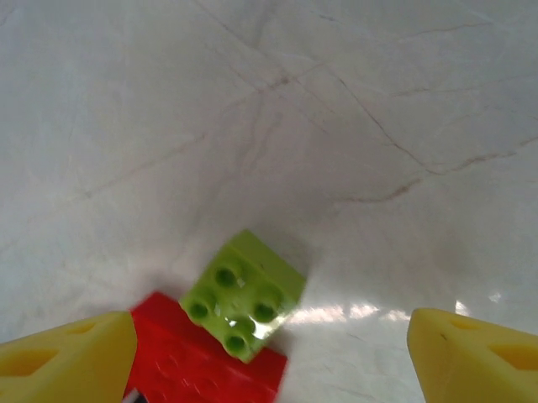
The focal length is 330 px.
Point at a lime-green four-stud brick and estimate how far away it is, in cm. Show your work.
Location: (244, 294)
Opposite edges: (210, 333), (278, 255)
Size in pixels = √((278 − 210)² + (333 − 255)²) = 103 px
Real size ≈ 3.6 cm
Distance = focal length × real size / size in pixels = 330 × 3.6 / 103 = 11.5 cm
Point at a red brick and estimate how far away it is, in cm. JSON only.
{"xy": [202, 365], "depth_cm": 11.9}
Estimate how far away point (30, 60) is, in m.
0.138
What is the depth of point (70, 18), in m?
0.130
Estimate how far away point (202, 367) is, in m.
0.119
